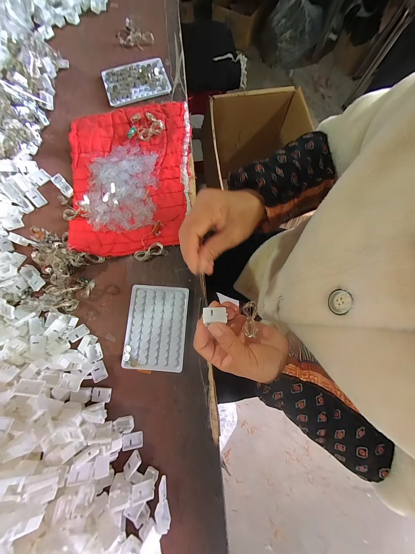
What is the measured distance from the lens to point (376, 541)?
2.713 ft

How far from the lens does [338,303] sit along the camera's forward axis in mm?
189

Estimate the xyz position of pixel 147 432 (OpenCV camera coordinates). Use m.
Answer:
(-0.089, 0.231, 0.291)

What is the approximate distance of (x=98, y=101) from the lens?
0.417 meters

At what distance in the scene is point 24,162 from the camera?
0.364 metres

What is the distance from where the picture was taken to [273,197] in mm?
239

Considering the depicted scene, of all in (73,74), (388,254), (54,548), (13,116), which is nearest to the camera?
(388,254)

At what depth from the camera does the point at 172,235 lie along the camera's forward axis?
342mm

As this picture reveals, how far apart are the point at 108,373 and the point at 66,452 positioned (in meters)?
0.093

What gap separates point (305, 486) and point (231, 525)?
0.358 m

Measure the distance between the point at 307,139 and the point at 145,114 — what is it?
1.036 ft

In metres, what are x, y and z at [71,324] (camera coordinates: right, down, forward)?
(-0.218, 0.076, 0.312)

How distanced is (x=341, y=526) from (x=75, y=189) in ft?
5.162

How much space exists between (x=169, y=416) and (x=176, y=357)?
0.274 feet

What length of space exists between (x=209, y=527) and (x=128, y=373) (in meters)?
0.231

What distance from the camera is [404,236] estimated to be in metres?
0.141

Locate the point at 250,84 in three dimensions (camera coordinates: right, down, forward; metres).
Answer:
(0.320, -1.423, 1.444)

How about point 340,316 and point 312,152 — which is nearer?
point 340,316

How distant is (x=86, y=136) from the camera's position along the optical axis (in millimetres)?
375

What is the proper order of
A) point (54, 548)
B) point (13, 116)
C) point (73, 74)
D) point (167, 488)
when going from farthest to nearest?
point (73, 74), point (13, 116), point (167, 488), point (54, 548)

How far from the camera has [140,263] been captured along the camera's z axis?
0.339m

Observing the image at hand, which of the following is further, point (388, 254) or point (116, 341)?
point (116, 341)

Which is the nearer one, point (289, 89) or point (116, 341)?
point (116, 341)
